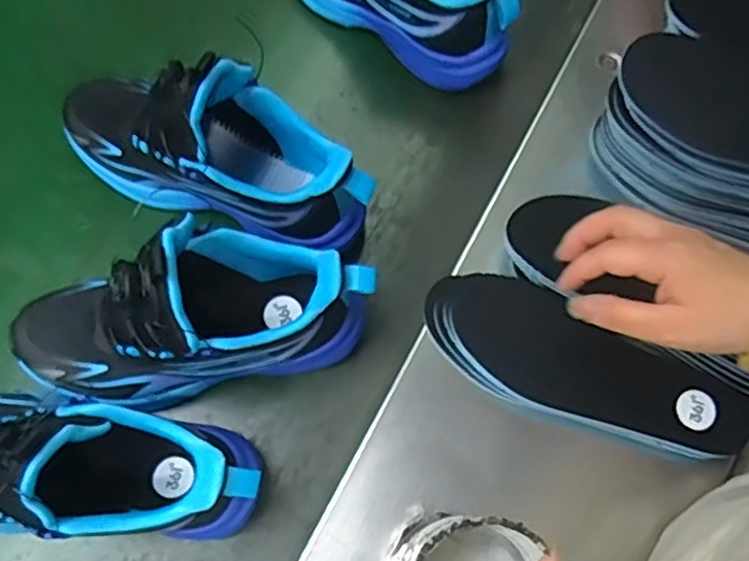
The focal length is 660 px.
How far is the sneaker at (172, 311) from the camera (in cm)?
42.3
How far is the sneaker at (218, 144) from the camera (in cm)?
47.1
